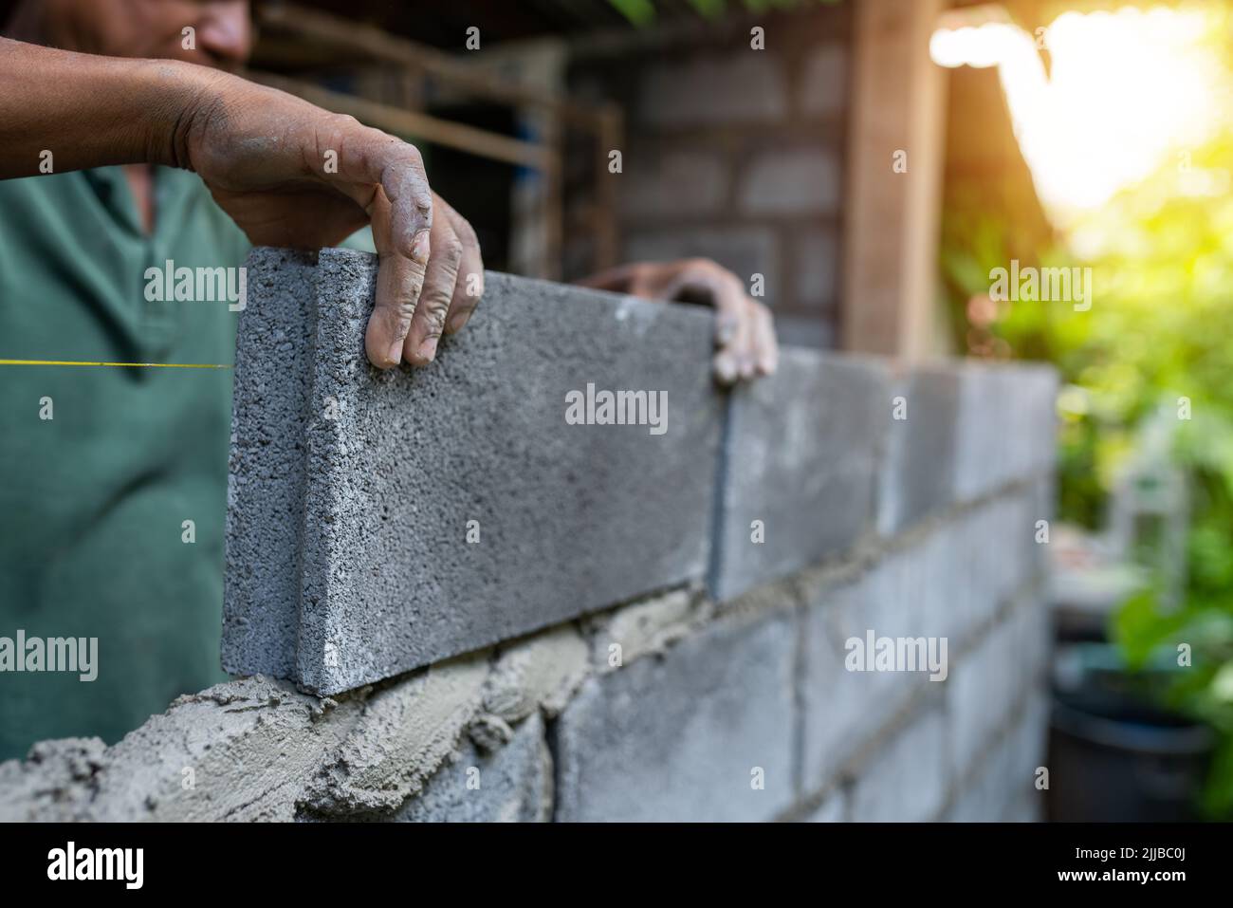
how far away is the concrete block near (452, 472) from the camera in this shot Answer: Roughly 0.755 m.
